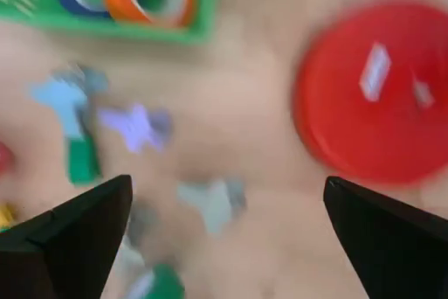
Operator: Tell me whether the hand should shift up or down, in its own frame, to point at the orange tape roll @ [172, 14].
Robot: up
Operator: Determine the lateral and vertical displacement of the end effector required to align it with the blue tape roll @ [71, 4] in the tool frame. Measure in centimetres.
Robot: left 10.6, then up 7.7
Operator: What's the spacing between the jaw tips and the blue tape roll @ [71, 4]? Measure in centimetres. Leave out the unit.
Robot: 18.2
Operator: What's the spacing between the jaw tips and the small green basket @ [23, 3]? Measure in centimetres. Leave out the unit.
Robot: 20.8
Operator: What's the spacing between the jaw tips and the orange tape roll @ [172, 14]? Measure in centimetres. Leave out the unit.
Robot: 11.9
